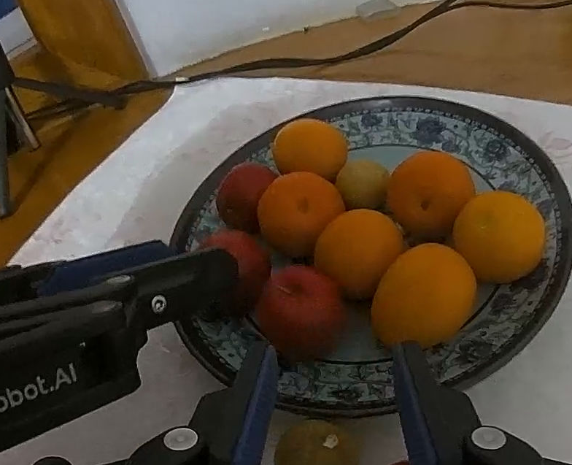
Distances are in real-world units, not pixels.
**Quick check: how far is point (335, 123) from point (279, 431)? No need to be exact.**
That's roughly 17 cm.

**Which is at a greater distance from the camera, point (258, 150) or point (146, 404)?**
Point (258, 150) is farther.

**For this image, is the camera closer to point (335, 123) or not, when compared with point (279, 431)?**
No.

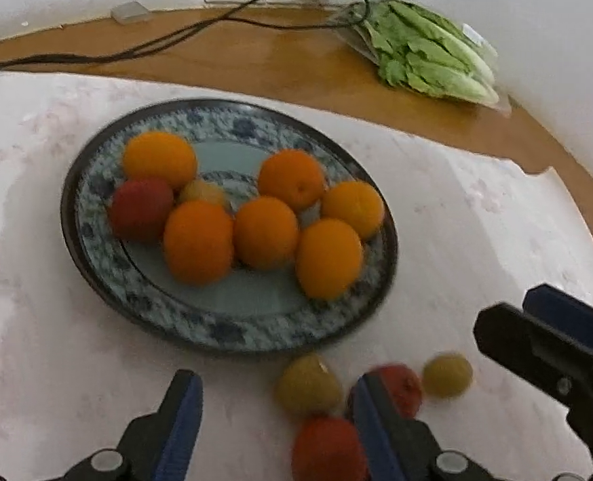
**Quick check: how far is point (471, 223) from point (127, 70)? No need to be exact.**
That's roughly 29 cm.

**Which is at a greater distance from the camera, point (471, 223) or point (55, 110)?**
Point (471, 223) is farther.

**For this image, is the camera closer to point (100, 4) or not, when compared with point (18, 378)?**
No.

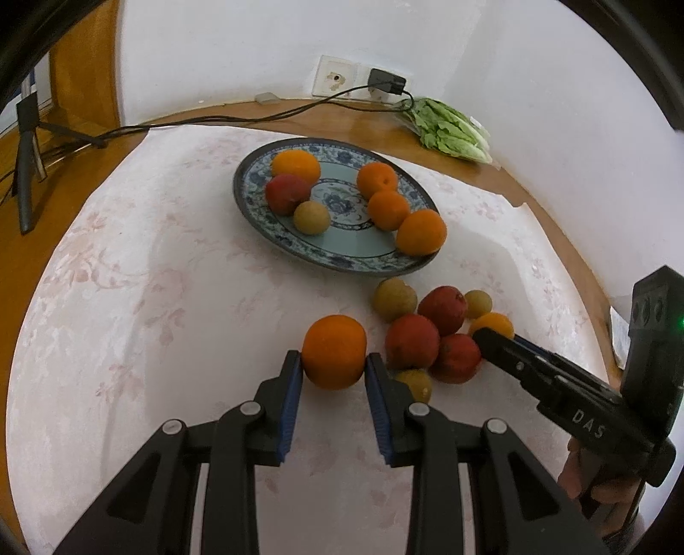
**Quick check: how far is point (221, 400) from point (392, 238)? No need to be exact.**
That's roughly 17 cm.

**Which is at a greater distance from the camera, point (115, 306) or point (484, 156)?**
Point (484, 156) is farther.

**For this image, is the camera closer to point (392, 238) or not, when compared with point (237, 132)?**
Yes.

